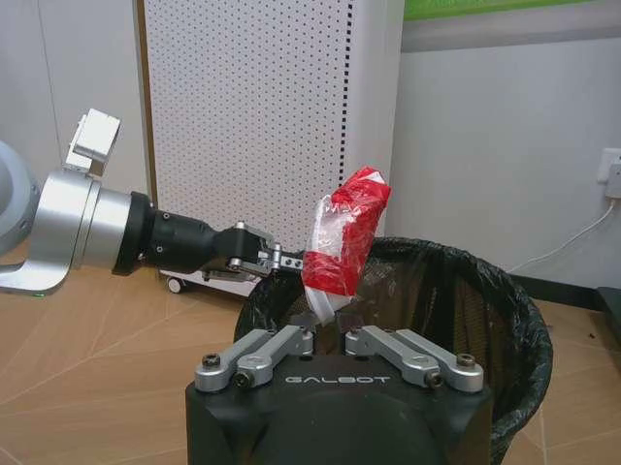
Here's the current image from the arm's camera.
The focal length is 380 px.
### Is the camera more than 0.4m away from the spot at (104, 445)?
yes

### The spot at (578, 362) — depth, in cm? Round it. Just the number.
79

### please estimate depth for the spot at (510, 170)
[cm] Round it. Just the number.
105

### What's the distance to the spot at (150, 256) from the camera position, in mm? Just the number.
306

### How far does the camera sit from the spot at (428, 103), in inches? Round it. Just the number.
44

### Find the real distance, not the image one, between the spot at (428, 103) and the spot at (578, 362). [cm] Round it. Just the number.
76

